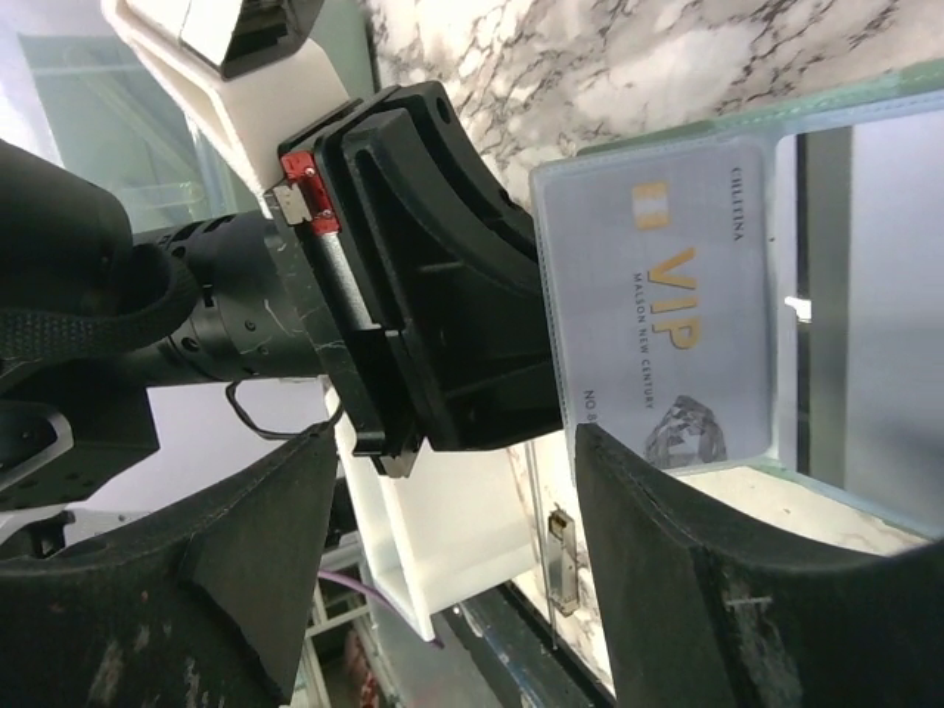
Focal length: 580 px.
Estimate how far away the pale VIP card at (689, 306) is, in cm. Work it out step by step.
Actual span ~ 5.5 cm
Endpoints: (551, 319), (766, 299)
Span in pixels = sqrt((766 - 551)**2 + (319 - 299)**2) = 216 px
Depth = focal length * actual span / span in pixels = 580 * 5.5 / 216 = 14.8 cm
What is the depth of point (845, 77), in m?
0.131
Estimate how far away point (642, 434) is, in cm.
16.2
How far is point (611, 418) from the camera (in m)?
0.160
